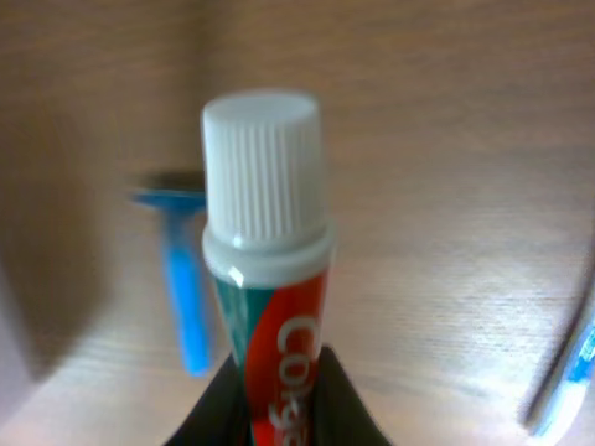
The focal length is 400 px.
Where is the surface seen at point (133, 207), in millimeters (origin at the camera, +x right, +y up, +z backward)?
(-86, 8, -205)

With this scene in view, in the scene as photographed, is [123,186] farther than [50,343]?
No

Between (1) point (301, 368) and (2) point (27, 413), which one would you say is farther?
(2) point (27, 413)

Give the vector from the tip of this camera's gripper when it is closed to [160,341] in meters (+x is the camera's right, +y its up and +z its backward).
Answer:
(-0.077, -0.038, -0.145)

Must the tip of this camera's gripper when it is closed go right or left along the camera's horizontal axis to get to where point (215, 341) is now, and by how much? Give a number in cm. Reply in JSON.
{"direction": "left", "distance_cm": 4.2}

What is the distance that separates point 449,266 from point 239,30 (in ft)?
0.455

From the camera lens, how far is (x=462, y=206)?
0.177m

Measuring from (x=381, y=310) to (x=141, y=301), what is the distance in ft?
0.443

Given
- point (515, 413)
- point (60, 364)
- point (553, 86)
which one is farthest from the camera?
point (60, 364)

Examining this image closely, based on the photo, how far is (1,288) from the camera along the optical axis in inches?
9.68

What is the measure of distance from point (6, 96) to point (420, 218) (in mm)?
210

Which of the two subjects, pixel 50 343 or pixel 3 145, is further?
pixel 50 343

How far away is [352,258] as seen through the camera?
196 millimetres

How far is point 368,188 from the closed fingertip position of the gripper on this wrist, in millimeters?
107

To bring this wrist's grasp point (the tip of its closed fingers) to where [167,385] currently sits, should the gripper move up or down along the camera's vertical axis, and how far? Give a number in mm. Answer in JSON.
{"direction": "down", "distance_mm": 71}

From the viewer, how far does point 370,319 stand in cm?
20.8

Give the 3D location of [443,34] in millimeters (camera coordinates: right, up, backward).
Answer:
(54, 70, -153)

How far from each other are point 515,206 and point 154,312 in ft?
0.636

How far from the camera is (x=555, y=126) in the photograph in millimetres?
159

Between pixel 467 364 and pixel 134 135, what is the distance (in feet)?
0.662

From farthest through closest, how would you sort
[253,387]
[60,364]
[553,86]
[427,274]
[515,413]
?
[60,364] → [515,413] → [427,274] → [553,86] → [253,387]

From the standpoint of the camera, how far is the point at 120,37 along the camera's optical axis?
0.171 metres

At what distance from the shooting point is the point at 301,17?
0.157m

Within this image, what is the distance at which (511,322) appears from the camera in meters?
0.196

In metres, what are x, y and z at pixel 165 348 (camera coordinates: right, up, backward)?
(-0.081, -0.077, -0.242)

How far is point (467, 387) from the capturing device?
0.707 ft

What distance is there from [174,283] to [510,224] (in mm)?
159
